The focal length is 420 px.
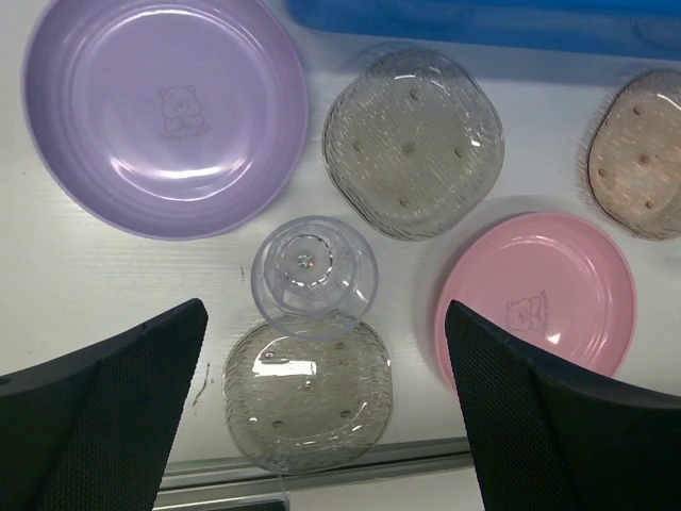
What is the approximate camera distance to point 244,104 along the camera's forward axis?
12.99 inches

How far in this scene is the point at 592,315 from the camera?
401 mm

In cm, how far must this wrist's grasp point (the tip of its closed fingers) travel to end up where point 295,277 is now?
21.0

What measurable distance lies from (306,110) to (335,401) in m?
0.249

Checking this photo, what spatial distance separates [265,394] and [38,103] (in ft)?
0.925

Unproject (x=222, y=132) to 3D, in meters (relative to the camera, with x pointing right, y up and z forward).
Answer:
(-0.093, 0.101, 0.331)

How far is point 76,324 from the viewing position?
334 mm

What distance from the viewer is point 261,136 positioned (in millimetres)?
336

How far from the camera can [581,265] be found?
39.2 centimetres

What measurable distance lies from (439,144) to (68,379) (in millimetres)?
335

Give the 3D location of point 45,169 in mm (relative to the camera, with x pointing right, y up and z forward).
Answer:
(-225, 68, 315)

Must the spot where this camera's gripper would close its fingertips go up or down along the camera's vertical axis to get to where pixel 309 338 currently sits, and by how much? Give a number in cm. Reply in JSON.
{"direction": "down", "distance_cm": 5.1}

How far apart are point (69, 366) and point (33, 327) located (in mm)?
311

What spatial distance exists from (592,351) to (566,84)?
0.251 m

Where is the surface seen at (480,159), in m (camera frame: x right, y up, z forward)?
(0.123, 0.088, 0.365)

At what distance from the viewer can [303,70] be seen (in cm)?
33.3

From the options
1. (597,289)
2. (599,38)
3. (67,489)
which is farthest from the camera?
(597,289)

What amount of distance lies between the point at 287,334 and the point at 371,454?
14.2 centimetres

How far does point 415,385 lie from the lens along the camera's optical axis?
38.9 centimetres

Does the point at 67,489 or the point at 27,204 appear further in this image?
the point at 27,204

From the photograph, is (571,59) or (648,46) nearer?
(648,46)

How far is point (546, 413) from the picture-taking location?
0.074 m

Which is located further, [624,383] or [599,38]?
[599,38]

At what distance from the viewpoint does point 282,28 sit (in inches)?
12.30

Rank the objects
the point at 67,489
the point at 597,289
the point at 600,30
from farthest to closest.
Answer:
1. the point at 597,289
2. the point at 600,30
3. the point at 67,489

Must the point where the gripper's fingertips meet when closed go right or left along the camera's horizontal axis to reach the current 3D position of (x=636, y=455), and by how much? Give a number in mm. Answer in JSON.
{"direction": "right", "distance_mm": 45}

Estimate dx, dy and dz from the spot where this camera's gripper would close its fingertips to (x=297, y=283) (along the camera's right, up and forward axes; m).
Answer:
(-0.031, -0.004, 0.208)
